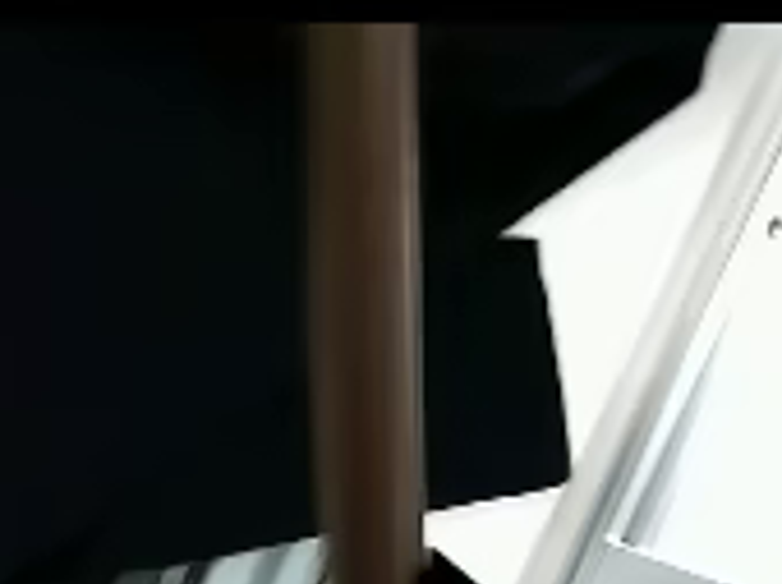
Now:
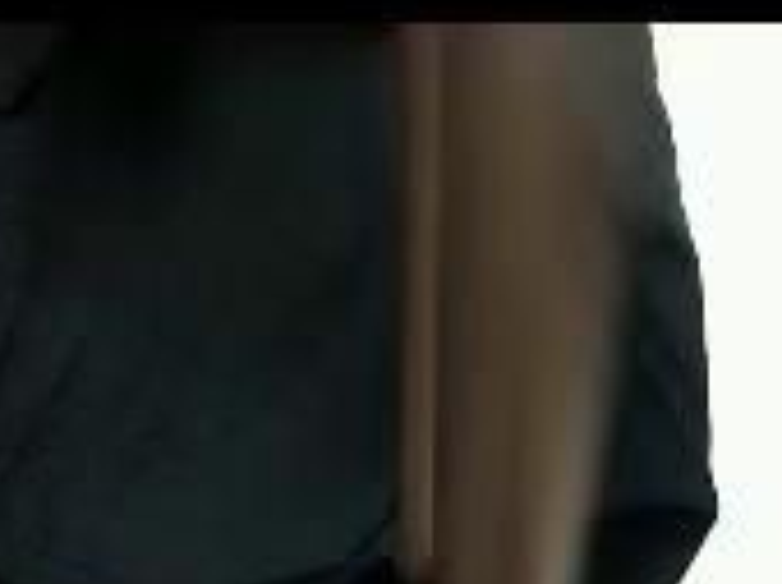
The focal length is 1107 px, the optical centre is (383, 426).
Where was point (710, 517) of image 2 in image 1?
[695, 70]
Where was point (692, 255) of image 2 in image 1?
out of view
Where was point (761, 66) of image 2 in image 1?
out of view
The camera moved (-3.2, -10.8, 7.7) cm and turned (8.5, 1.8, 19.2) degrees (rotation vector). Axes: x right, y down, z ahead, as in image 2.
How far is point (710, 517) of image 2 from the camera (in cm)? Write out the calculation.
In image 1: (695, 70)
Lens distortion: small
Corrected for the turn = (695, 70) rotated by (-8.5, -1.8, -19.2) degrees = (545, 171)
Disparity in y = 171 - 517 = -346 px
Pixels from centre = 171 - 426 = -255 px
Depth = (focal length * move down - pixels from centre * move ahead) / disparity = (1107 * (-10.8) - (-255) * 7.7) / (-346) = (-11955.6 - (-1963.5)) / (-346) = -9992.1 / (-346) = 28.9 cm
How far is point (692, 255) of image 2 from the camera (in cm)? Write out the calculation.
In image 1: out of view, so can't triangulate
Depth ≈ 28.4 cm
